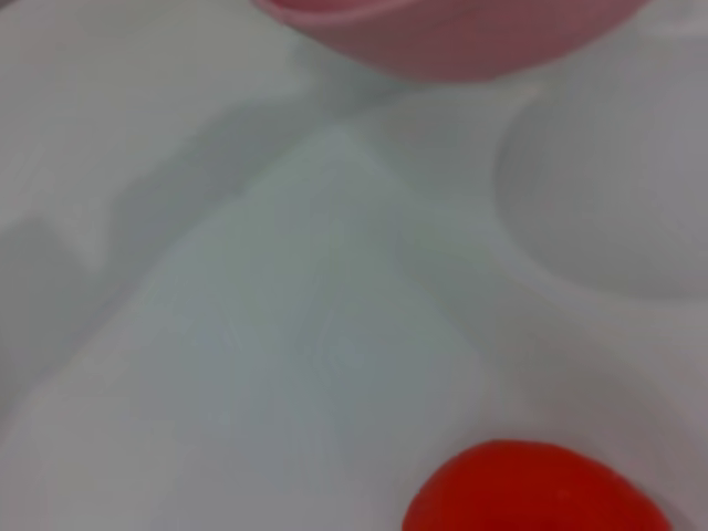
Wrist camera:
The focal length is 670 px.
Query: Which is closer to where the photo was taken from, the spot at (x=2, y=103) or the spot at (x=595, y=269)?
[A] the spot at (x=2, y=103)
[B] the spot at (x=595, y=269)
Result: [B]
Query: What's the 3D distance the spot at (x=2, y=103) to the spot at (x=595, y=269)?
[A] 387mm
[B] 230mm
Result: [A]
